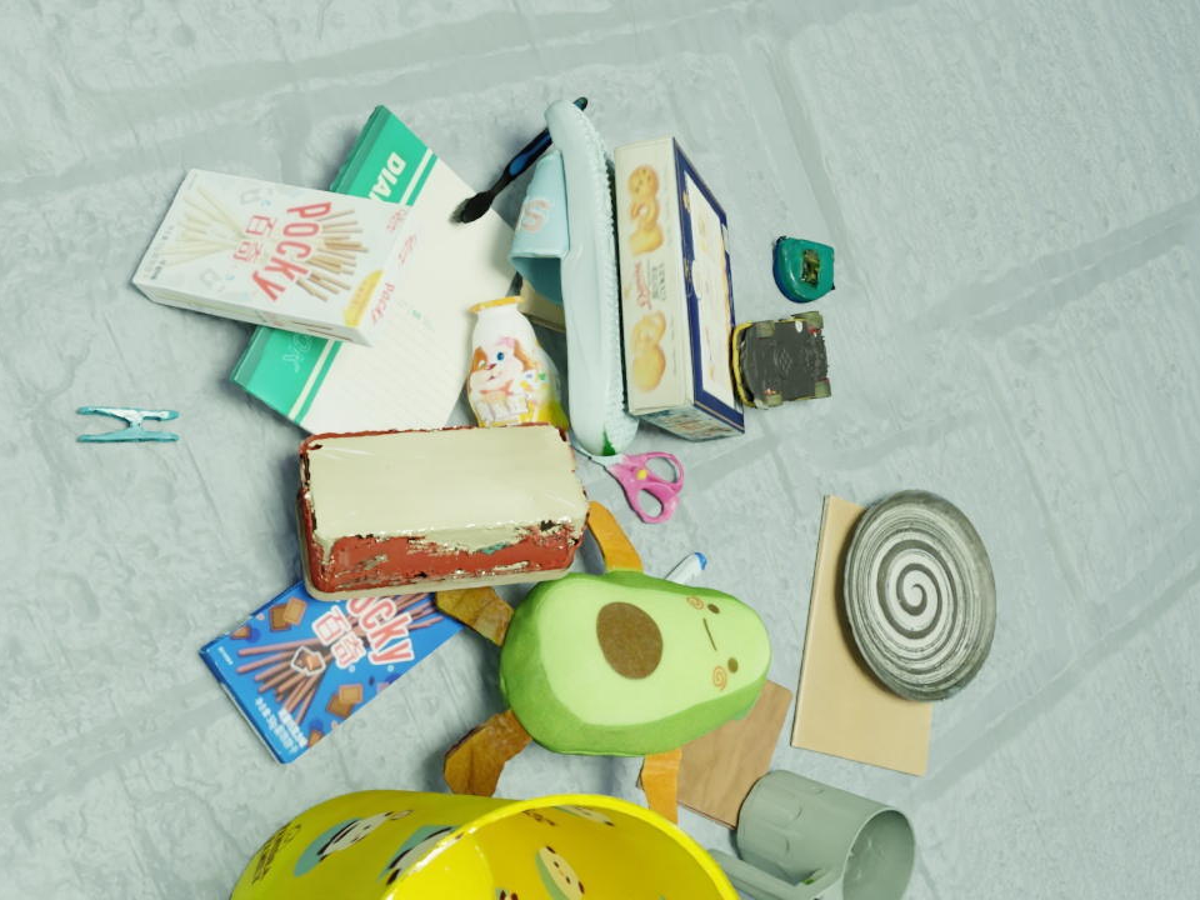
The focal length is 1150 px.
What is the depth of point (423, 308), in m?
0.74
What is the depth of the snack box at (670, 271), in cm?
81.4
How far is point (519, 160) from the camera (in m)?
0.82
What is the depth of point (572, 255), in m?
0.74
